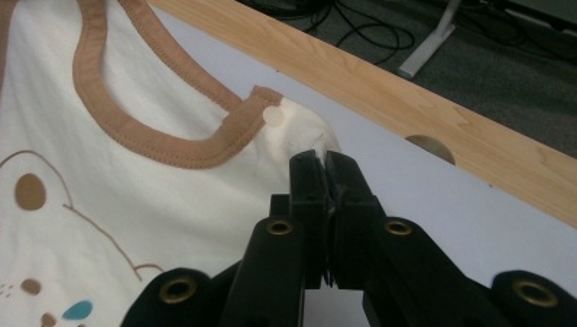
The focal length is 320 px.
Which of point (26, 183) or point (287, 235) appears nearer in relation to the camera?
point (287, 235)

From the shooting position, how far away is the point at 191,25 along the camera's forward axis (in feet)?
1.19

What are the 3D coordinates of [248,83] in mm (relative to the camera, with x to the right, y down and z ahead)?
(-36, -71, 279)

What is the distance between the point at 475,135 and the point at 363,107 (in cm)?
10.5

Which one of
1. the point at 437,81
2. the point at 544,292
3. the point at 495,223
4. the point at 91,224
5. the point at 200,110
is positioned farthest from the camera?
the point at 437,81

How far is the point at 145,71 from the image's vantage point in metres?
0.16

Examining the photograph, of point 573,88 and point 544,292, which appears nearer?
point 544,292

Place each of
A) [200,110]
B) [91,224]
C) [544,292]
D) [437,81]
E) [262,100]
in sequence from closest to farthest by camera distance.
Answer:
[544,292] < [262,100] < [200,110] < [91,224] < [437,81]

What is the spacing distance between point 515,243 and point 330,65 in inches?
9.04

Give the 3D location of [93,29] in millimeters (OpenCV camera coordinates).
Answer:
(-99, -68, 158)

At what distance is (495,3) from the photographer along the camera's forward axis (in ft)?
5.20

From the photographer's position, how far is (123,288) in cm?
17.2

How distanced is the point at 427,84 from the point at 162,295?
139.1cm

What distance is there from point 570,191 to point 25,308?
38.6 cm

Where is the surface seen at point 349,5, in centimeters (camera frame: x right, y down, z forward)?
(30.9, -80.4, 158.3)

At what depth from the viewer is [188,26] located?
0.33 metres

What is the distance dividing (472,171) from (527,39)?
1.70 meters

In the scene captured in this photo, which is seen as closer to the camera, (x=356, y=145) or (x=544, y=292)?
(x=544, y=292)

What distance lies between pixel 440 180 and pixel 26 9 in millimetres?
270

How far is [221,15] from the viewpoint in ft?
1.24

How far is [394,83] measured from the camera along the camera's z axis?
1.067 ft

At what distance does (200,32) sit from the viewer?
320 mm

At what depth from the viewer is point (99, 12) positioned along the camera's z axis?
0.510 feet
